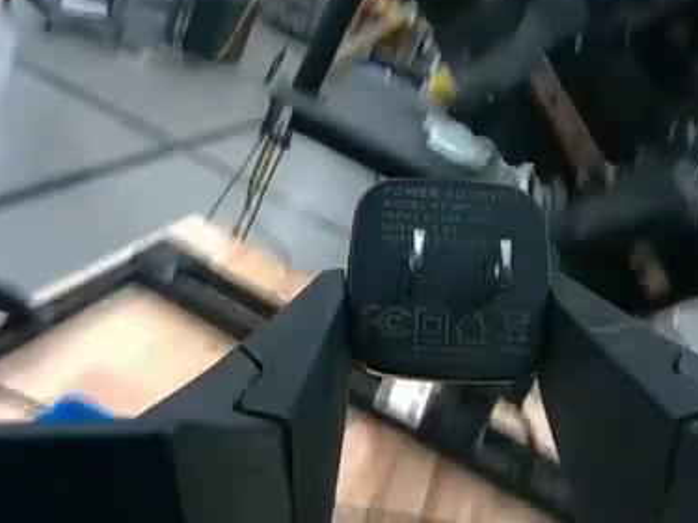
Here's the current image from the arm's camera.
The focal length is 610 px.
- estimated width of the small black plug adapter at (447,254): 1.3in.
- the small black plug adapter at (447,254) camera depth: 4.0in.
